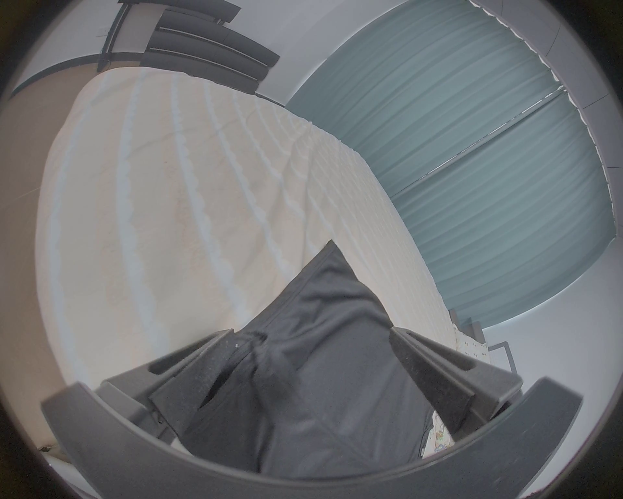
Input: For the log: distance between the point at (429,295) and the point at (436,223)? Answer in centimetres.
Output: about 81.2 centimetres
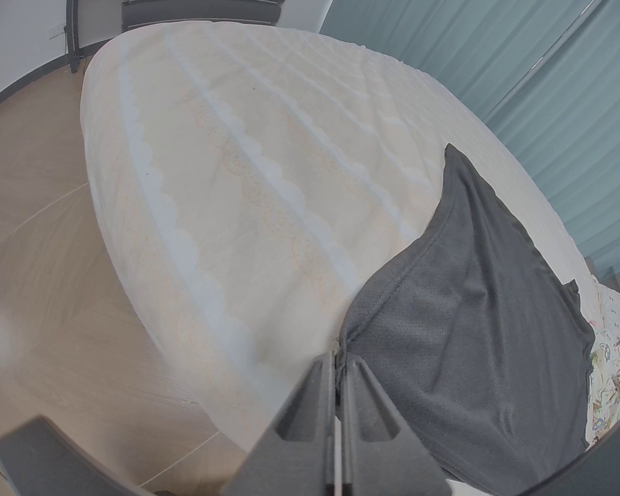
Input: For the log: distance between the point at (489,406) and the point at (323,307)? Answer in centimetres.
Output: about 15.4 centimetres
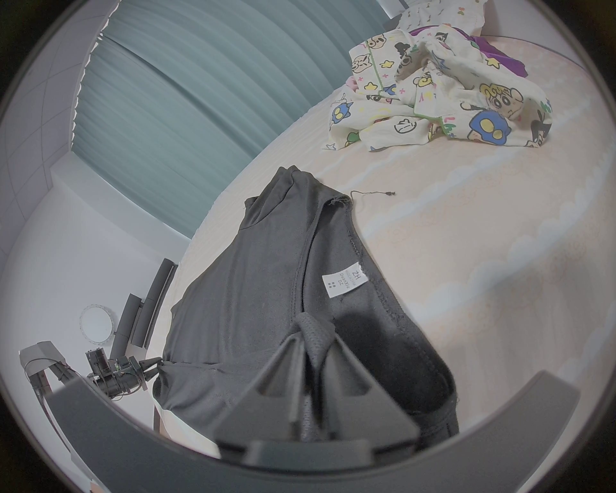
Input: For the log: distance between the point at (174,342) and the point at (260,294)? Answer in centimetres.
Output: about 36.1 centimetres
